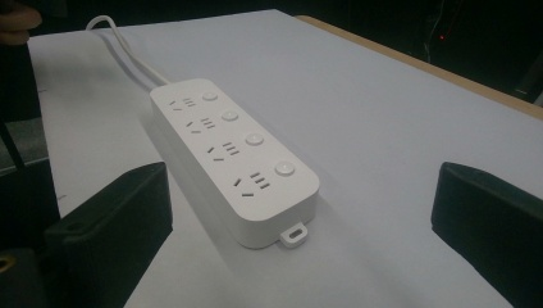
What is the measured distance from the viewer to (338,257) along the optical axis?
19.2 centimetres

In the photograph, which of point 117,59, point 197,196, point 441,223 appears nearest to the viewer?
point 441,223

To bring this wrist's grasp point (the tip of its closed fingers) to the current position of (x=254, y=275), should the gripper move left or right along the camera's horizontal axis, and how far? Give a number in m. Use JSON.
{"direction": "left", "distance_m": 0.020}

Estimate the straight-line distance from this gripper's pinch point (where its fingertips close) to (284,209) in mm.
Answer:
74

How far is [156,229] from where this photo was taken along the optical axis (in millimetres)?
81

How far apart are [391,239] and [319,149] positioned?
109 mm

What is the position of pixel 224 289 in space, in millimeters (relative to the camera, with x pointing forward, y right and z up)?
(171, -29, -84)

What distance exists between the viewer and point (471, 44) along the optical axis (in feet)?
5.696

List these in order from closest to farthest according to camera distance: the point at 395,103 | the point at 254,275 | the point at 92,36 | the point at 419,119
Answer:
1. the point at 254,275
2. the point at 419,119
3. the point at 395,103
4. the point at 92,36

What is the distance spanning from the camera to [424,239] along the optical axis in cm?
20.8

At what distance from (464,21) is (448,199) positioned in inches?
86.69

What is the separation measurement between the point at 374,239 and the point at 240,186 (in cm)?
10.6

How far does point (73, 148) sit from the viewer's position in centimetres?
25.9

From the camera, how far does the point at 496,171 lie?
0.898ft

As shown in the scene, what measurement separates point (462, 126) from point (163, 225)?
367 millimetres

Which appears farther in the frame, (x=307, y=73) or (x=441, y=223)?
(x=307, y=73)

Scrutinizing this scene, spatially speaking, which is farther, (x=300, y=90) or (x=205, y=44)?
(x=205, y=44)

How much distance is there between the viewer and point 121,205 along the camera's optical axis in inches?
2.61

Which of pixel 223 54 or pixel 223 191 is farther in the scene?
pixel 223 54

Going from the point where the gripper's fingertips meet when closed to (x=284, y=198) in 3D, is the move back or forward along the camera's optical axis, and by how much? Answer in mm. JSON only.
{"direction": "forward", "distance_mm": 75}

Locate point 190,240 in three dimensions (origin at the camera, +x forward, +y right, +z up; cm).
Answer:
(19.5, -5.7, -6.1)

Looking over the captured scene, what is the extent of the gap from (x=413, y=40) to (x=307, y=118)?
2.031m

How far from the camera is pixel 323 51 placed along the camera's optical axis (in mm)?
491

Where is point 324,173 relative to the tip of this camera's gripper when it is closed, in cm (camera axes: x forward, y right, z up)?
(14.2, 4.0, -1.2)

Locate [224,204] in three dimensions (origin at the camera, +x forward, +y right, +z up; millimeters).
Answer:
(191, -32, -35)

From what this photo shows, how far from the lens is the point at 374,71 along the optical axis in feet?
1.437

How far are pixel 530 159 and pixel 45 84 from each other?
565 millimetres
